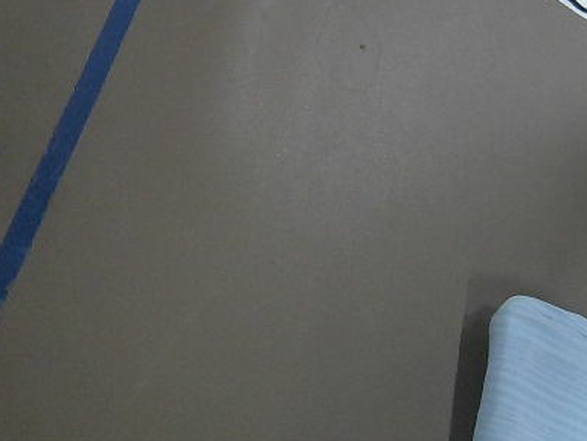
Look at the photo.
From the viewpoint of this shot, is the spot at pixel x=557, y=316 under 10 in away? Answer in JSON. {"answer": false}
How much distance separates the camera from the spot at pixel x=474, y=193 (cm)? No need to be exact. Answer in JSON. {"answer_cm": 40}
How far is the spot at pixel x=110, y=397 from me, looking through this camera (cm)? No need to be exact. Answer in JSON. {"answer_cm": 29}
